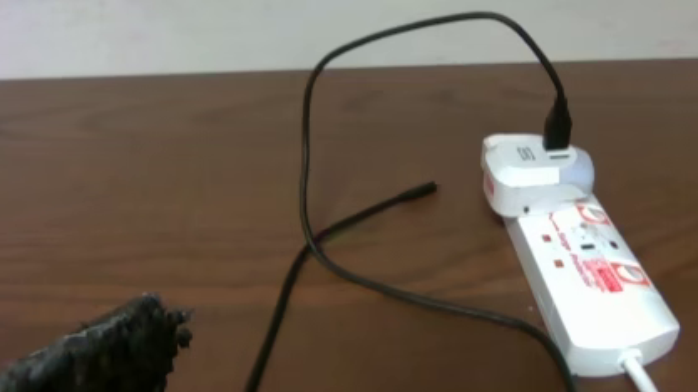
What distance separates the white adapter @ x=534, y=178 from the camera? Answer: It's roughly 34.5 cm from the lens.
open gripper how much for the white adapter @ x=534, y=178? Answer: My estimate is 7.1 cm.
